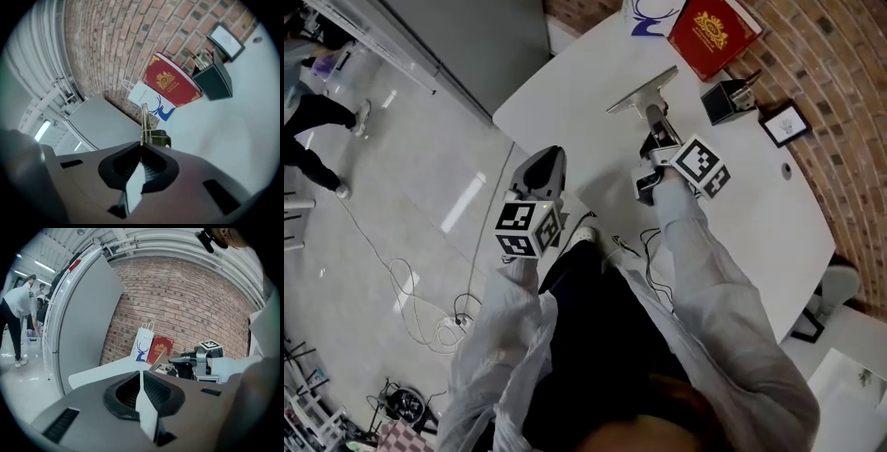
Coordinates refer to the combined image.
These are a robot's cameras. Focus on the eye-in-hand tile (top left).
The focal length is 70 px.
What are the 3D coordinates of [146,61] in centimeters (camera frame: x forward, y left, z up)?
(32.7, -3.3, 29.1)

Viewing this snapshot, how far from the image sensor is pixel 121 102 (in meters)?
0.770

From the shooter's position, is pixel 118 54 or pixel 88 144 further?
pixel 88 144

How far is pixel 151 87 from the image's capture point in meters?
0.370

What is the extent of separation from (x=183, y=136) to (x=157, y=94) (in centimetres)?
25.9

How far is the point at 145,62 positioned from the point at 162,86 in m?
0.181

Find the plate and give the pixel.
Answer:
(144, 119)

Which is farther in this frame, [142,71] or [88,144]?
[88,144]

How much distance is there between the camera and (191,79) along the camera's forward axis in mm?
222

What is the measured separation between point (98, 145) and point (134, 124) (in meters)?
0.452

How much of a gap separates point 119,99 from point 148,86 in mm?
465

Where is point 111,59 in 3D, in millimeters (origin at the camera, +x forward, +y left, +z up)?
(403, 224, 397)

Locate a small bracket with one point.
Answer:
[158, 139]

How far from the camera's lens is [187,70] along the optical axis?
10.29 inches

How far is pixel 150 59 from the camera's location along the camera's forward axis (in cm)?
22.6

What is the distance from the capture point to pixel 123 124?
72.3 cm

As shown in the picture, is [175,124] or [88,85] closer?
[175,124]

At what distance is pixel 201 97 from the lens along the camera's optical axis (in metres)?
0.222

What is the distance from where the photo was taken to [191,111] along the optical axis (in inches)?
9.58
